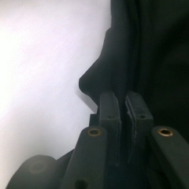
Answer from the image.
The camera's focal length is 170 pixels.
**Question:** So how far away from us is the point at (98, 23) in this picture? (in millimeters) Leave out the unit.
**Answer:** 175

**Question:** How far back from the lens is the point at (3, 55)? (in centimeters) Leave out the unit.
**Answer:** 16.7

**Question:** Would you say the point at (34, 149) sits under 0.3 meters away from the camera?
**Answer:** Yes.

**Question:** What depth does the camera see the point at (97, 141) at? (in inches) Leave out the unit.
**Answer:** 2.5

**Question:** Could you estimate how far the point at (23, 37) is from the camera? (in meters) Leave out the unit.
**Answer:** 0.174

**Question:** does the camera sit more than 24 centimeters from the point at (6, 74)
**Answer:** No.

